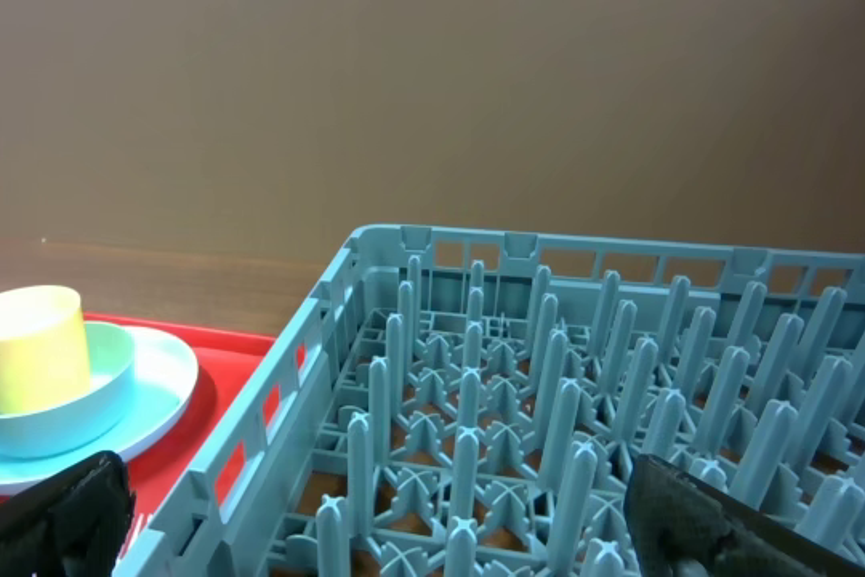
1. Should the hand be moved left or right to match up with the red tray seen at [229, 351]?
Left.
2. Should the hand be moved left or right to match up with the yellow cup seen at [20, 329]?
Left.
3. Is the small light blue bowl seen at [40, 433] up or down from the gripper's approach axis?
Down.
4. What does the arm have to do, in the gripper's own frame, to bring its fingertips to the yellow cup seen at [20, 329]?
Left by 0.233 metres / down by 0.093 metres / forward by 0.219 metres.
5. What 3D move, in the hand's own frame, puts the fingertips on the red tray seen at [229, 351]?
Left by 0.135 metres / down by 0.177 metres / forward by 0.330 metres.
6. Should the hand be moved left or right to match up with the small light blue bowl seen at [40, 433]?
Left.
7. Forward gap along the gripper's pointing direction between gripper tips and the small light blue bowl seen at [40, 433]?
Approximately 0.179 metres.
